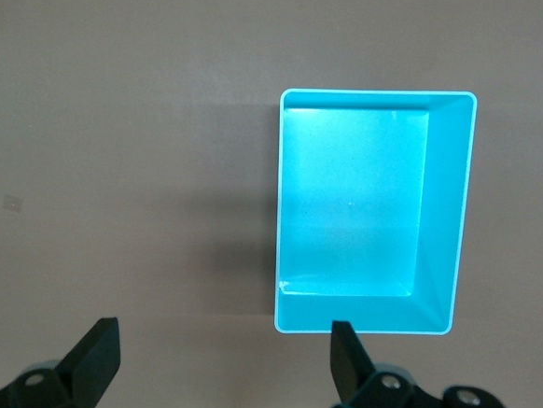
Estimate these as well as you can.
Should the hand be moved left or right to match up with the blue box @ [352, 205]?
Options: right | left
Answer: right
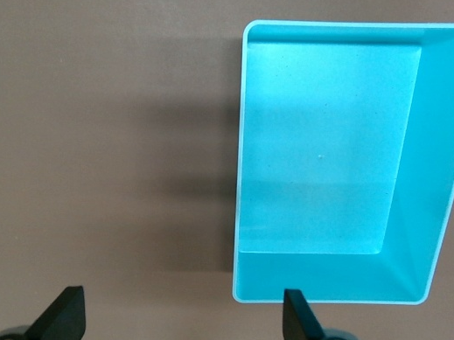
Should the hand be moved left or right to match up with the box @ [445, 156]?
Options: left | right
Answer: right
